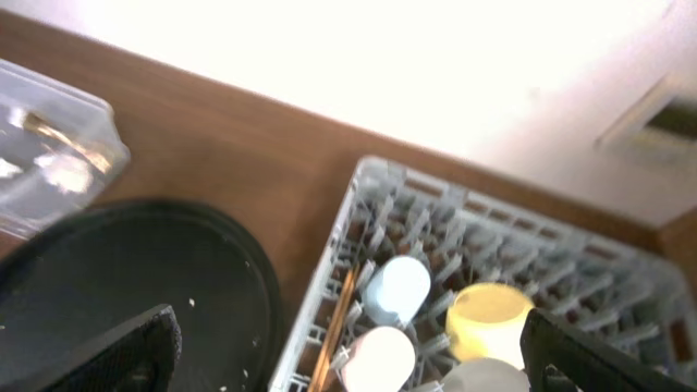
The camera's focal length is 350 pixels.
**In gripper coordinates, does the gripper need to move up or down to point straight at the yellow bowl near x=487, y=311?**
It's down.

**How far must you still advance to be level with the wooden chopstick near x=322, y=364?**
Approx. 23.5 centimeters.

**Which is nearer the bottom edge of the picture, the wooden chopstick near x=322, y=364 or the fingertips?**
The wooden chopstick near x=322, y=364 is nearer the bottom of the picture than the fingertips.

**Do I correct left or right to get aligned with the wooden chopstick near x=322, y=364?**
Left, judging by the image.

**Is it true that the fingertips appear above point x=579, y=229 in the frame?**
No.

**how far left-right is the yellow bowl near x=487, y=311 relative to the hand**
Around 16.5 centimeters right.

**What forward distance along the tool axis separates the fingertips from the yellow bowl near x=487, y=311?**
24.9 centimeters.

